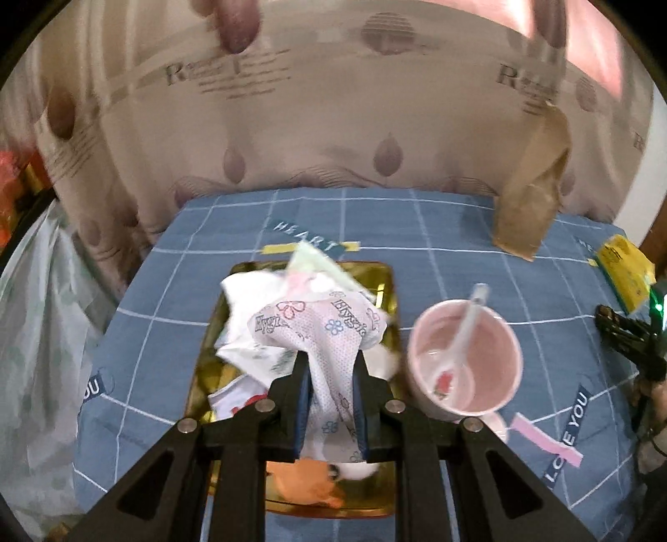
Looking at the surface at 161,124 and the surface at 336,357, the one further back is the surface at 161,124.
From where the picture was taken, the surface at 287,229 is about 37.8 cm away.
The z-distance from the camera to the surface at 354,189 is 43.9 cm.
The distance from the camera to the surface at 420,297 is 28.7 cm.
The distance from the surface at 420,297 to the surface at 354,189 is 25.0 cm.
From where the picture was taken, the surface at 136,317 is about 28.1 cm away.
